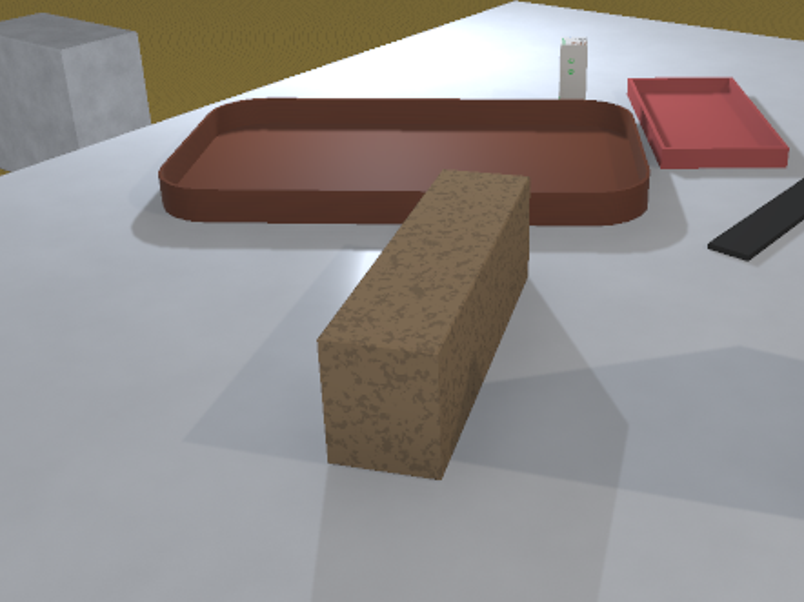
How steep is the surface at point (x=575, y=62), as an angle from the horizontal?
About 90 degrees.
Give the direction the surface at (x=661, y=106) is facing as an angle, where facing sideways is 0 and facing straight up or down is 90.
About 89 degrees.
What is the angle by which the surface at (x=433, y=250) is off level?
About 0 degrees.
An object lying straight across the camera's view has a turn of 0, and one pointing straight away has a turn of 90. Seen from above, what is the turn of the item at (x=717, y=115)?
About 86 degrees.
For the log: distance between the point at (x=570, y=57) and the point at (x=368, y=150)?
About 0.175 metres.
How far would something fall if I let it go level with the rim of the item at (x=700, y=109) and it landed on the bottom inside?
About 0.012 metres.
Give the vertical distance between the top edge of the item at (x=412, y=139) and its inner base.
About 0.020 metres.
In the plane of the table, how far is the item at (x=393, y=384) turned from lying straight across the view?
About 72 degrees.
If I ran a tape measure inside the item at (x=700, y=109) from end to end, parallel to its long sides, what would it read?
About 0.165 metres.
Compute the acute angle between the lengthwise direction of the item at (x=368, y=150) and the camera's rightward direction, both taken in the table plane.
About 6 degrees.
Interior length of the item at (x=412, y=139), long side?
About 0.310 metres.
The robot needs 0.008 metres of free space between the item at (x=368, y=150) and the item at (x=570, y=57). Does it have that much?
Yes.
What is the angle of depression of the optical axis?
About 29 degrees.
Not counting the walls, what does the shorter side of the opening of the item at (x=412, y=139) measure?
About 0.179 metres.
